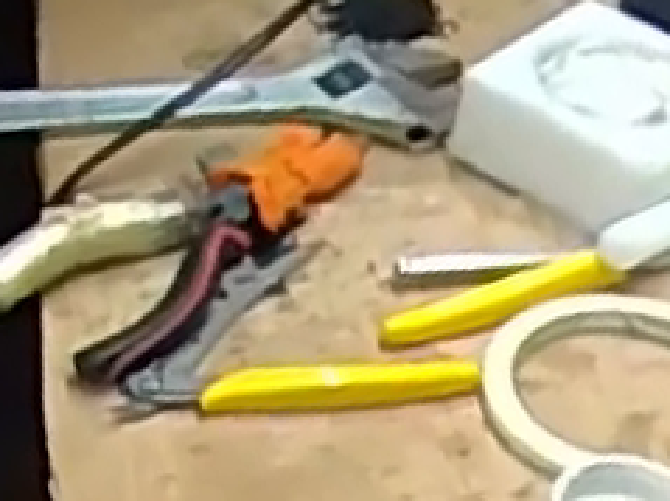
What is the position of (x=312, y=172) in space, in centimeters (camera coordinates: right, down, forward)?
(-0.8, -2.8, 66.5)

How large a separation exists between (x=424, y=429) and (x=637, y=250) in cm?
11.0

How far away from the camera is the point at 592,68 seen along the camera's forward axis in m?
0.70

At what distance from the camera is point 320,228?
0.66m

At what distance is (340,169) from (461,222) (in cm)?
4.7

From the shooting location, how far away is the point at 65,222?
2.029 ft

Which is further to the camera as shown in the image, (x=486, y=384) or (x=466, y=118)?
(x=466, y=118)

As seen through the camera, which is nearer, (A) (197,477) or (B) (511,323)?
(A) (197,477)

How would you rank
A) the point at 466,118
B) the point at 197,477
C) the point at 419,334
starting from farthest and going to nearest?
the point at 466,118
the point at 419,334
the point at 197,477

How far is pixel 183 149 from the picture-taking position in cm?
67.7

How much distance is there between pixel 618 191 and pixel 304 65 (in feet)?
0.45

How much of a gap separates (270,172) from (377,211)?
0.04 metres

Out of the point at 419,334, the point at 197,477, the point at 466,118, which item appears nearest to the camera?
the point at 197,477

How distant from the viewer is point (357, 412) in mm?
598

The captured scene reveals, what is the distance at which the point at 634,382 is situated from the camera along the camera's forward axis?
619 mm

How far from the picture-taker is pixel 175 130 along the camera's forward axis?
68.4 cm

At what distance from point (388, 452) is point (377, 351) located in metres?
0.05

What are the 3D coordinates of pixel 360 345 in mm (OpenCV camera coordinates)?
(8, 32, 623)

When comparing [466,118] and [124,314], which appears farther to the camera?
[466,118]

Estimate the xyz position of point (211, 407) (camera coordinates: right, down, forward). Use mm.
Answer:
(-39, 50, 587)

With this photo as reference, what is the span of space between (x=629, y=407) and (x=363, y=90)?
6.88 inches

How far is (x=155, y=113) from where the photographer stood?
68.3 centimetres

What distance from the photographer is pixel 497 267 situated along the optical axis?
647 millimetres
